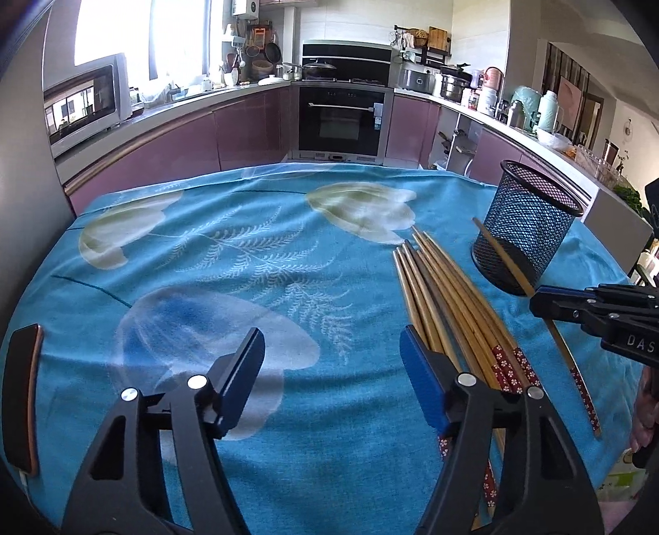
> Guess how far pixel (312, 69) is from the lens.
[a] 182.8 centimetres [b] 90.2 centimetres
a
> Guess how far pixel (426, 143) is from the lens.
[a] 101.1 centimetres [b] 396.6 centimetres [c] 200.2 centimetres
c
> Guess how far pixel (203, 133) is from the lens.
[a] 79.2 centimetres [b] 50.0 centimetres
a
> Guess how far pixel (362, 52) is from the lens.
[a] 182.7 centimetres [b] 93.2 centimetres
a
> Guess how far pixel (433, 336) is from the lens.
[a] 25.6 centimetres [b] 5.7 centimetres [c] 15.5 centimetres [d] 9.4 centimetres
c
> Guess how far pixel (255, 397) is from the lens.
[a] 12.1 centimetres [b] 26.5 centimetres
a
